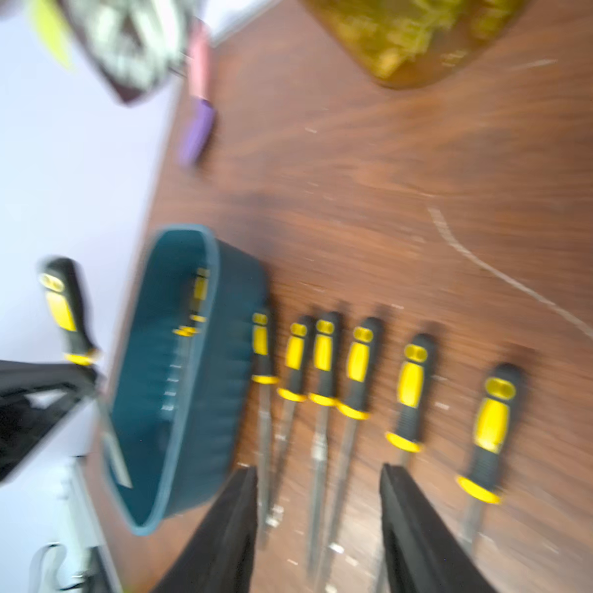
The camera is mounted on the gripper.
How far is it, along the gripper's heading, from the fingertips to the dark teal storage box @ column 198, row 389?
The dark teal storage box @ column 198, row 389: 14.7 centimeters.
Which direction, left or right, aligns the end effector with the dark teal storage box @ column 198, row 389?
Should be left.
